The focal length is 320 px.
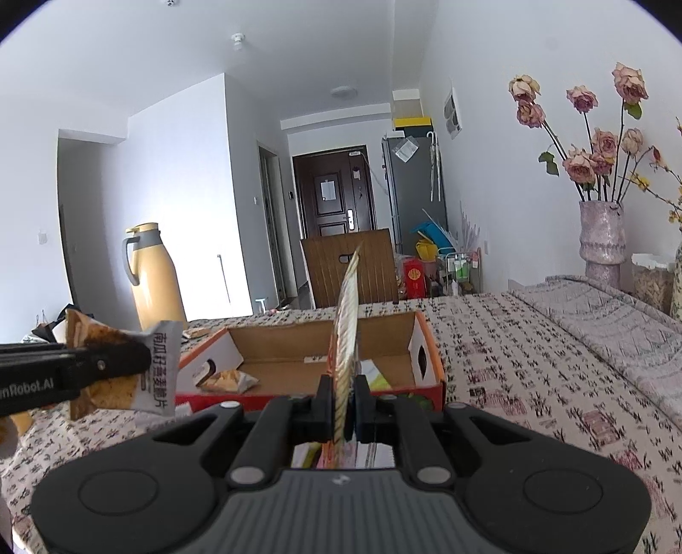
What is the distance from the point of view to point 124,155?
269.3cm

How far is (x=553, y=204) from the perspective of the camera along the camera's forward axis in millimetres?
967

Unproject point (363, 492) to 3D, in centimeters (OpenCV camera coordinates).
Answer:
(0.4, 3.4, 5.2)

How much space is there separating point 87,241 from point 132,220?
931 mm

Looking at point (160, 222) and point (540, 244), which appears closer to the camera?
point (540, 244)

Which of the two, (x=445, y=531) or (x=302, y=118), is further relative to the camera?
(x=302, y=118)

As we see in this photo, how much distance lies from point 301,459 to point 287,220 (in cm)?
427.2

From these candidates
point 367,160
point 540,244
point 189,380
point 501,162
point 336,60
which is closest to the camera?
point 189,380

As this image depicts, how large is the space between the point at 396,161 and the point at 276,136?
2149mm

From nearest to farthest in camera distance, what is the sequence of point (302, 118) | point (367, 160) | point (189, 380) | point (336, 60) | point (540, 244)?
point (189, 380) → point (540, 244) → point (336, 60) → point (302, 118) → point (367, 160)

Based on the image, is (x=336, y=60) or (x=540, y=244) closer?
(x=540, y=244)

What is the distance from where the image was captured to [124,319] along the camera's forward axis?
3221 mm

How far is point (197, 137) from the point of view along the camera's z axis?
8.484 ft

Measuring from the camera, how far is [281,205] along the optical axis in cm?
414.0

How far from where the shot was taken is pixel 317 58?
2461mm

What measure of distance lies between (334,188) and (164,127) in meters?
2.795

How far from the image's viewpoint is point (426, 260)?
8.524 ft

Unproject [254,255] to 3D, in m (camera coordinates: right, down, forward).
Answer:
(-0.910, -0.540, 3.172)

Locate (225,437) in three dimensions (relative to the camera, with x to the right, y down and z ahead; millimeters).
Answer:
(-30, 33, 73)

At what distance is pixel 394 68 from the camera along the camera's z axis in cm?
261.9

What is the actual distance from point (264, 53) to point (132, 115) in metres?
1.752

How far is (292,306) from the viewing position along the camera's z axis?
3846 millimetres

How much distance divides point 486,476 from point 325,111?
16.311 ft
